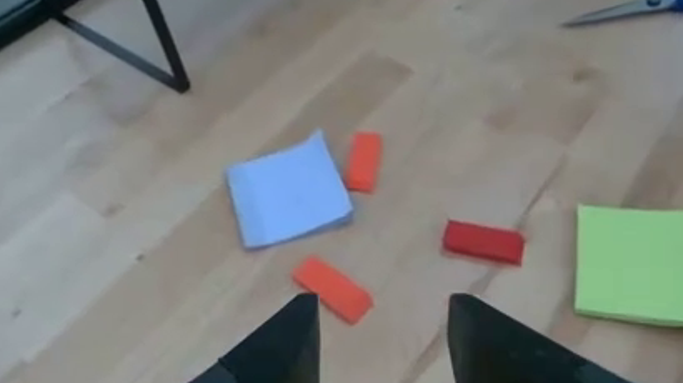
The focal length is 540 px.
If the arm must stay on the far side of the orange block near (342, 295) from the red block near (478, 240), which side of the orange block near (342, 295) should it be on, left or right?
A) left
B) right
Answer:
A
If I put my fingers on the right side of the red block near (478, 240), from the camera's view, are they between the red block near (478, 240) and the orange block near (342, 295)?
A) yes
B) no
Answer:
B
